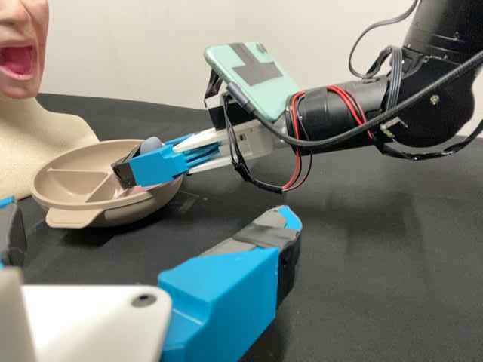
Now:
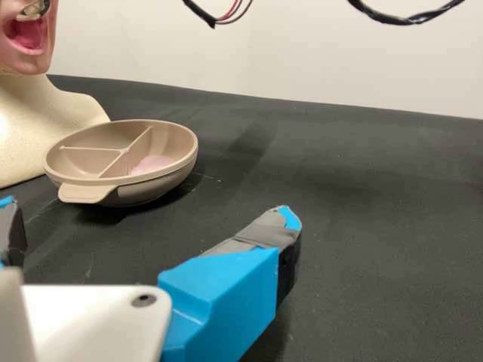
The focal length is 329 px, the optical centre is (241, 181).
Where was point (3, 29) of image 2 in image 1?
out of view
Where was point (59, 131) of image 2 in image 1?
[47, 153]
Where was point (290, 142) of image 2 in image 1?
[275, 160]
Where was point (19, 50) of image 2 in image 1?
[10, 75]
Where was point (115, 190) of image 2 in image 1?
[102, 214]
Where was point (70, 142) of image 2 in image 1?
[58, 164]
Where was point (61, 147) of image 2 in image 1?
[49, 169]
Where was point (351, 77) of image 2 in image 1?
hidden
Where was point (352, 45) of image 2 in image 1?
[333, 66]
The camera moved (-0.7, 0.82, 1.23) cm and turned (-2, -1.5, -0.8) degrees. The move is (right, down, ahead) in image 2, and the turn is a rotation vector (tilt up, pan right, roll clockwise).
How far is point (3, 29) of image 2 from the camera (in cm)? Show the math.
Same point in image 1: out of view, so can't triangulate
Depth ≈ 33.4 cm
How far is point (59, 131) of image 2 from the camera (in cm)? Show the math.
Same point in image 1: (47, 153)
Lens distortion: small
With the camera's turn undone = (47, 153) rotated by (2, 1.5, 0.8) degrees = (58, 139)
Parallax in y = 139 − 131 = 8 px, too small to triangulate
Depth ≈ 45.0 cm
